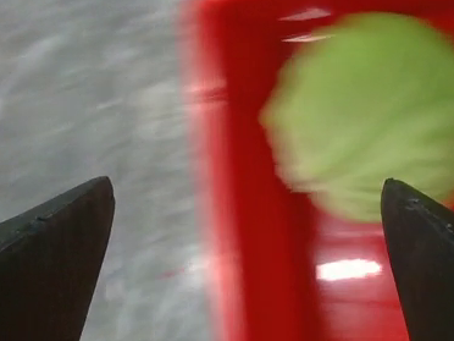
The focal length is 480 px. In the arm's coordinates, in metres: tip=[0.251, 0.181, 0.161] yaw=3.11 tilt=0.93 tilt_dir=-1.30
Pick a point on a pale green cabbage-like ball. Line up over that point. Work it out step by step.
Pale green cabbage-like ball: at (376, 102)
Going straight down, the gripper lands at: (312, 173)
Gap right in the picture ≈ 0.030 m
Gap up in the picture ≈ 0.031 m
Picture right, in the arm's axes = (cos(yaw), sin(yaw)) = (cos(3.11), sin(3.11)) = (-1.000, 0.032)
Picture up, in the arm's axes = (-sin(yaw), cos(yaw)) = (-0.032, -1.000)
Move = gap right × picture right + gap up × picture up = 0.030 × (-1.000, 0.032) + 0.031 × (-0.032, -1.000) = (-0.031, -0.030) m
Goal = tip + move = (0.251, 0.181) + (-0.031, -0.030) = (0.220, 0.151) m
Length of the move = √((-0.031)² + (-0.030)²) = 0.043 m
Lined up already (within 0.02 m)? 0.043 ≥ 0.02, so no
